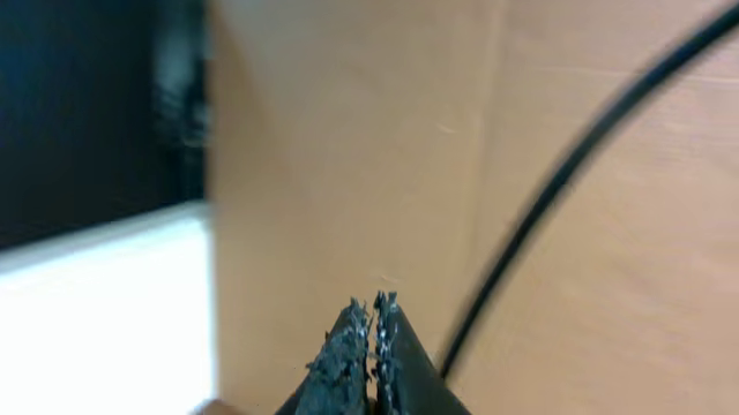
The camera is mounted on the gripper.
Find the distance between the spot at [385, 382] and the camera. [mm] Format: JSON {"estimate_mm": 63}
What's the range from the camera to the spot at [52, 114] (mm)? Format: JSON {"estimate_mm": 507}
Given the spot at [442, 205] and the spot at [258, 261], return the one farther from the camera. Format: JSON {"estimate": "spot at [258, 261]"}
How far does the camera sit from the spot at [610, 201] (mm)? Format: JSON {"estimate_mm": 356}
The spot at [564, 143] further away than the spot at [180, 371]? Format: JSON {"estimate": false}
